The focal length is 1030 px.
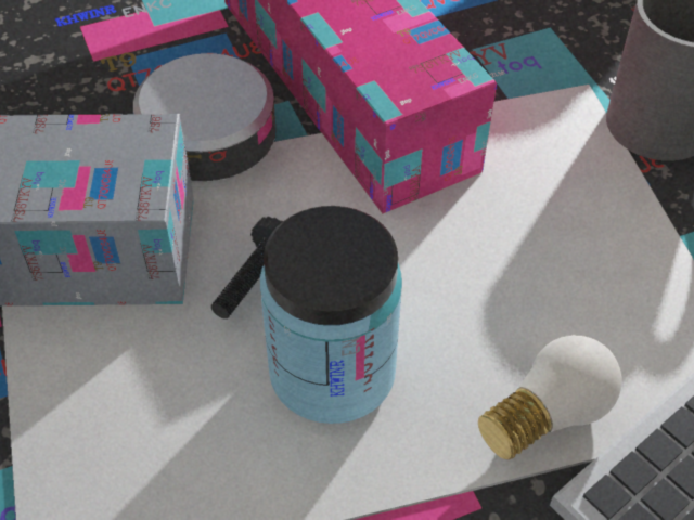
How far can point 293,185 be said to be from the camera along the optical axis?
62.6 centimetres

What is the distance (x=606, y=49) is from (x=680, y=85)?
4.93 inches

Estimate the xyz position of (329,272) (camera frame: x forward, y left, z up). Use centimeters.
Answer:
(45.7, 0.8, -0.6)

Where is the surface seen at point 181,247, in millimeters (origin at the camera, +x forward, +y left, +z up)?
(567, 91, 7)

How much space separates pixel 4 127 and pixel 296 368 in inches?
8.40

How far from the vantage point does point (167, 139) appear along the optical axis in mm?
550

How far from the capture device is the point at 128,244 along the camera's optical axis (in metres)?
0.53

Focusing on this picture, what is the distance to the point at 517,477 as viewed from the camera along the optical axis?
0.51 metres

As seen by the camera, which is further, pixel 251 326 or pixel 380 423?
pixel 251 326

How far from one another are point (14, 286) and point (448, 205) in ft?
0.82

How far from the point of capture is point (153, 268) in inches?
21.41

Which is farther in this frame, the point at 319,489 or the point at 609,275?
the point at 609,275

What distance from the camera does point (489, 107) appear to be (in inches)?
23.15

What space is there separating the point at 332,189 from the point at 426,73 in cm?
9.4

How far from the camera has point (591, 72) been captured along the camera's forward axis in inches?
27.31

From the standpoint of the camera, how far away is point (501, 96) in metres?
0.68
